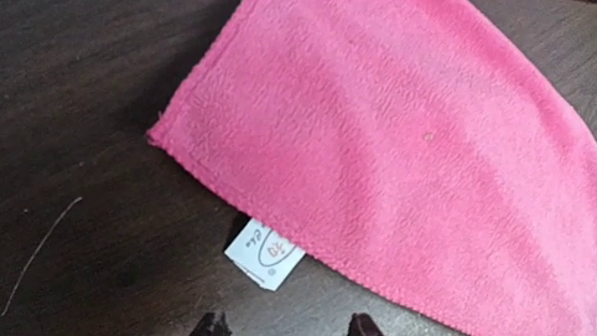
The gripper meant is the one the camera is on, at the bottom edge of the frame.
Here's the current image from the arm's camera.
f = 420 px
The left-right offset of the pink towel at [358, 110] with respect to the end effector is 3 cm to the right.
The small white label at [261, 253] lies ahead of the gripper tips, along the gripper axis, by 5 cm.
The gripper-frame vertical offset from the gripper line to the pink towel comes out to 2 cm up.
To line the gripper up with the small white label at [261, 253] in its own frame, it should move 1 cm to the left and 2 cm down.
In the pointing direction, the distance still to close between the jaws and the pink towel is 9 cm.
